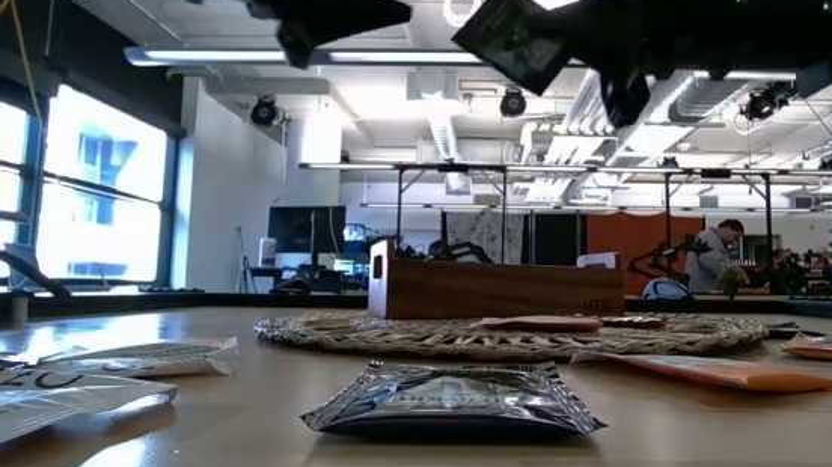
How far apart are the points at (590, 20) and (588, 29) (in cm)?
0.9
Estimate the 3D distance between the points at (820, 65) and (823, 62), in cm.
0.3
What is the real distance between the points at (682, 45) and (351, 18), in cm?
22.6
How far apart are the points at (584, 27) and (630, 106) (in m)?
0.087
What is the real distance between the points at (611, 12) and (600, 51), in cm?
2.6
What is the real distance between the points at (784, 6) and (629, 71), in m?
0.108
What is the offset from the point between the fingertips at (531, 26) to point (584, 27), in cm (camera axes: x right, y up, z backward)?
3.4, -0.8, 1.6
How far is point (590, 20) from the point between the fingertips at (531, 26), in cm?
4.1
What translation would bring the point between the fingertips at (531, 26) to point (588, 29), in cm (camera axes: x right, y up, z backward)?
3.7, -1.0, 1.8
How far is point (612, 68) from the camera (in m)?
0.353
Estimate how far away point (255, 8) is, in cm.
32.5
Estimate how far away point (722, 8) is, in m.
0.323
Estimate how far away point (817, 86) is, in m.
0.348
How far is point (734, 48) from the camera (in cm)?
33.2
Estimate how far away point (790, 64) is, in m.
0.350
